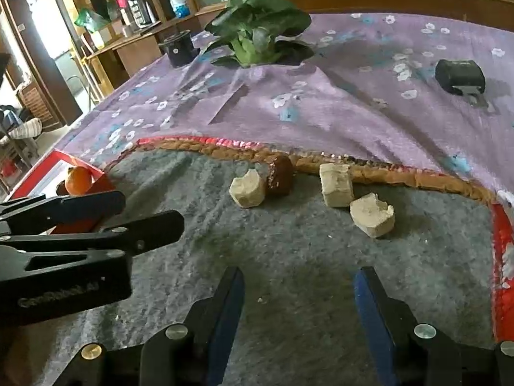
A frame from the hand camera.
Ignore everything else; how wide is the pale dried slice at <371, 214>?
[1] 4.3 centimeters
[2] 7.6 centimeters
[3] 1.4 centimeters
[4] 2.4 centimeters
4
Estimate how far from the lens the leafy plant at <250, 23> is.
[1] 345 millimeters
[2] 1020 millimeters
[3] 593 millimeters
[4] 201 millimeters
1
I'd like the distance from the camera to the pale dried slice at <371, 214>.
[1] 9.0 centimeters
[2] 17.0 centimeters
2
